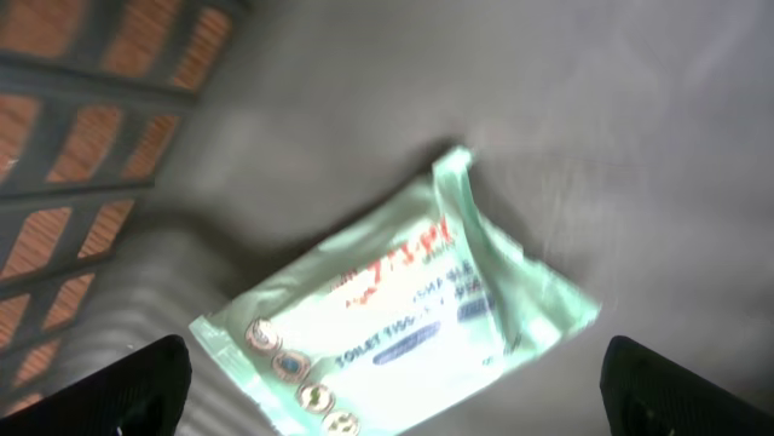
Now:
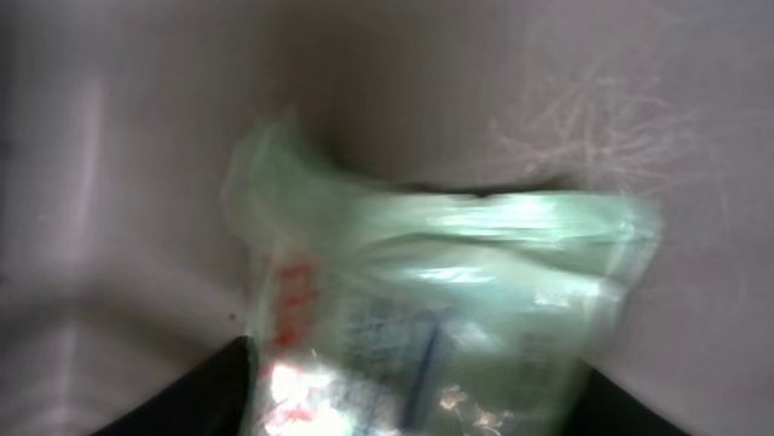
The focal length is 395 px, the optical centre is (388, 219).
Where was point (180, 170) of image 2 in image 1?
[304, 147]
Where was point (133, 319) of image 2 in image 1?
[225, 236]
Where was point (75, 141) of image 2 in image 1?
[233, 105]
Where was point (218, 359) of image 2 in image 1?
on the gripper
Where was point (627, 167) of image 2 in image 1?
[572, 227]
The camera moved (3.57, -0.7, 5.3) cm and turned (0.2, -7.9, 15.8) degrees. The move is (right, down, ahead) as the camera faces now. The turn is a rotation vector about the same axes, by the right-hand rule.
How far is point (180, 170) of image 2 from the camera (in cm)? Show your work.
Match in image 1: (304, 147)
Lens distortion: small
Without the rotation = (304, 147) rotated by (-0.2, 7.9, -15.8) degrees = (343, 168)
Parallax in x = 343 - 180 = 163 px
Pixels from centre = 343 - 388 = -45 px
Depth = (focal length * move right - pixels from centre * move ahead) / parallax = (395 * 3.57 - (-45) * 5.3) / 163 = (1410.15 - (-238.5)) / 163 = 1648.65 / 163 = 10.1 cm
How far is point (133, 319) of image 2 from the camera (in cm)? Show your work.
Match in image 1: (225, 236)
Lens distortion: small
Without the rotation = (225, 236) rotated by (-0.2, 7.9, -15.8) degrees = (295, 271)
Parallax in x = 295 - 133 = 162 px
Pixels from centre = 295 - 388 = -93 px
Depth = (focal length * move right - pixels from centre * move ahead) / parallax = (395 * 3.57 - (-93) * 5.3) / 162 = (1410.15 - (-492.9)) / 162 = 1903.05 / 162 = 11.7 cm
